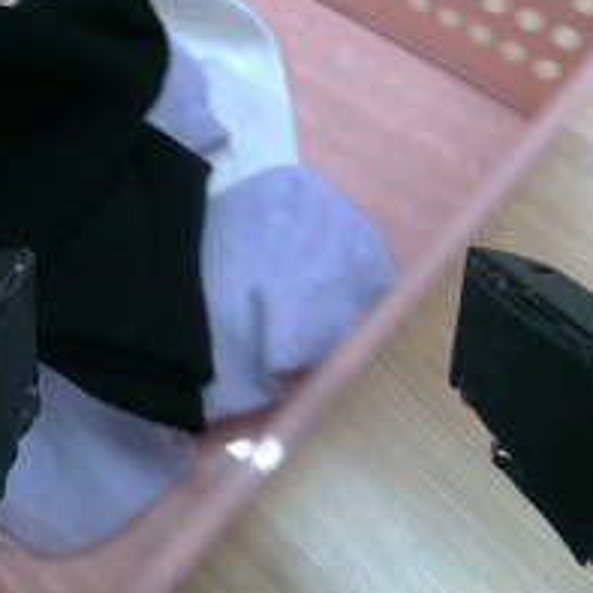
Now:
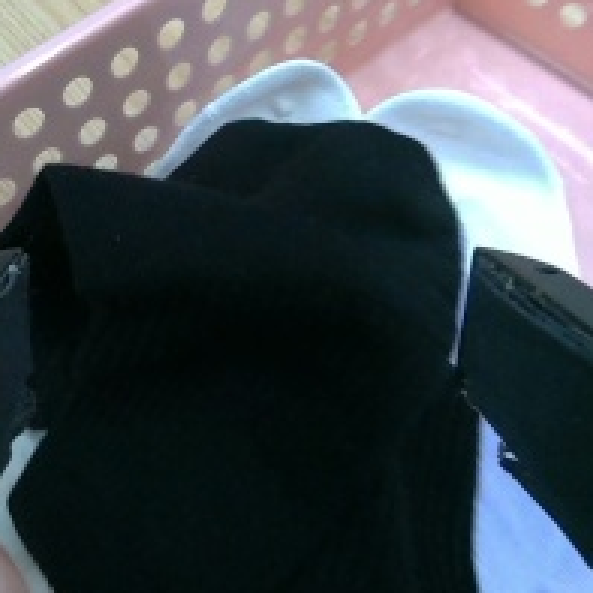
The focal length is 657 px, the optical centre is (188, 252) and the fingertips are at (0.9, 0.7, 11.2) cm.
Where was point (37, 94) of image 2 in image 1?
out of view
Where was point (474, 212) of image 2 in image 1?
[215, 68]
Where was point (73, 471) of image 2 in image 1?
out of view
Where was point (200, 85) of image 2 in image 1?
out of view
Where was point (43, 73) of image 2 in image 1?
out of view
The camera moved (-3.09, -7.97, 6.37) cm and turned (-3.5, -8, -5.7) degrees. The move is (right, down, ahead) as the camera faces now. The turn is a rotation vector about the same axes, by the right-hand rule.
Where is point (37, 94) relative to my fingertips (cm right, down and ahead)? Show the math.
Match in image 1: out of view, so can't triangulate
Estimated depth ≈ 16.1 cm
Right of the camera = (x - centre x) · depth / focal length = (37 - 188) · 16.1 / 657 = -3.7 cm
Down from the camera = (y - centre y) · depth / focal length = (94 - 252) · 16.1 / 657 = -3.9 cm
From the fingertips = (right, down, depth) - fingertips = (-3.7, -3.9, 16.1) - (0.9, 0.7, 11.2) = (-4.6, -4.6, 4.9) cm
Between the fingers? no
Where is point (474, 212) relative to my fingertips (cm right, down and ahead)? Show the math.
Match in image 1: (215, 68)
Lens distortion: small
Corrected for the turn = (215, 68) rotated by (3.5, 8, 5.7) degrees = (330, 29)
Disparity in y = 29 - 212 = -183 px
Pixels from centre = 29 - 252 = -223 px
Depth = (focal length · move down - pixels from centre · move ahead) / disparity = (657 · (-7.97) - (-223) · 6.37) / (-183) = (-5236.29 - (-1420.51)) / (-183) = -3815.78 / (-183) = 20.9 cm
Right of the camera = (x - centre x) · depth / focal length = (474 - 188) · 20.9 / 657 = 9.1 cm
Down from the camera = (y - centre y) · depth / focal length = (212 - 252) · 20.9 / 657 = -1.3 cm
From the fingertips = (right, down, depth) - fingertips = (9.1, -1.3, 20.9) - (0.9, 0.7, 11.2) = (8.2, -2.0, 9.7) cm
Between the fingers? no
